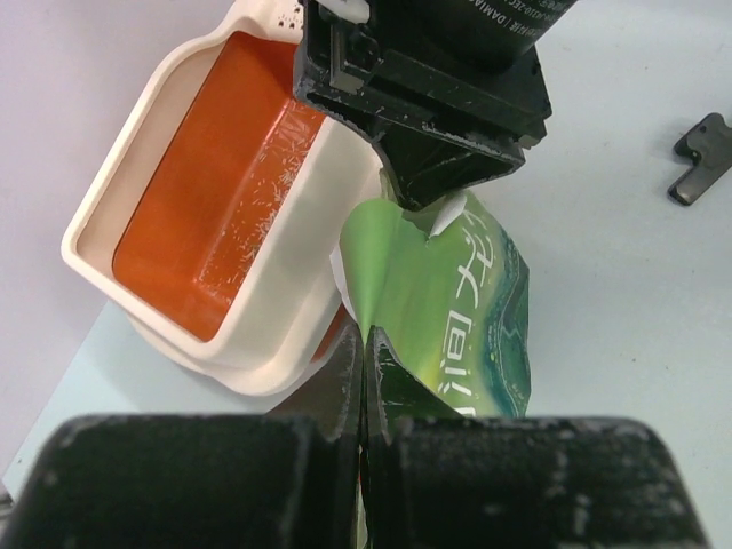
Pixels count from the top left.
Query: Please report the distance between the lens and the point at (434,254). Report lengths in centimeters.
Result: 22.2 cm
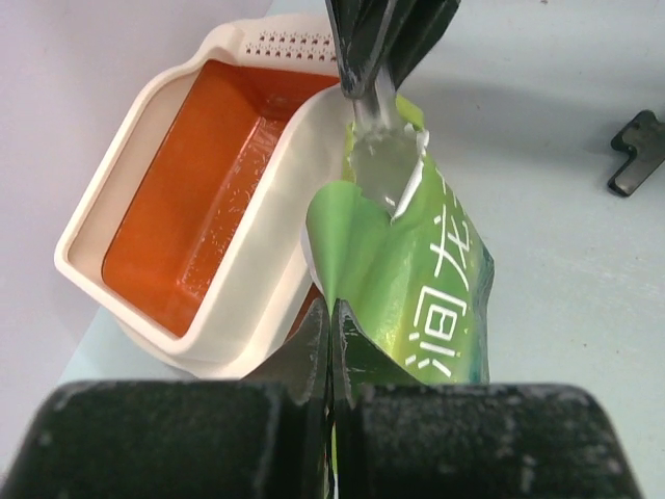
Query: Please report the distance between the lens and the point at (533,377). Report lengths in centimeters.
Result: 35.4 cm
